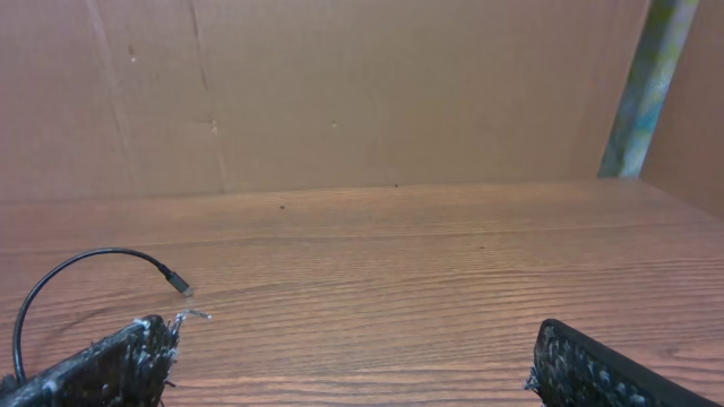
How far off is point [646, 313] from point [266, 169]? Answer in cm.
approx 53.8 cm

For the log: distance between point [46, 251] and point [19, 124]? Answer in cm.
About 24.1 cm.

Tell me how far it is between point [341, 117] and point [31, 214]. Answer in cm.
That's roughly 51.2 cm.

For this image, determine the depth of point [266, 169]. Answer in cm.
62.1 cm, roughly.

